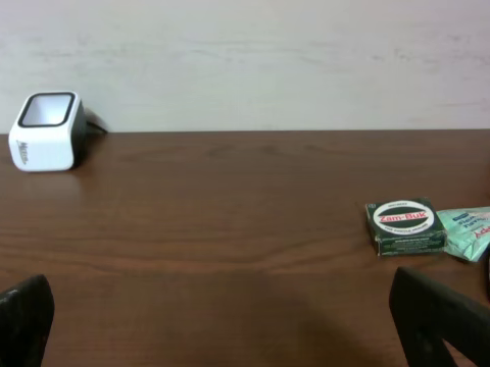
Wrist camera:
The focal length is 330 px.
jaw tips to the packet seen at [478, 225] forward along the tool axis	21.9 cm
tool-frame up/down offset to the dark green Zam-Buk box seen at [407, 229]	down 11.2 cm
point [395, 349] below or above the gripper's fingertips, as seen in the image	below
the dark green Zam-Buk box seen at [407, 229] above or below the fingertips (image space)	above
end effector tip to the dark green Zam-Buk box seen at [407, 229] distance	30.9 cm
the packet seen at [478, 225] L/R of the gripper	right
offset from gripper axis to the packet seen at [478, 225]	right 27.0 cm, down 11.1 cm
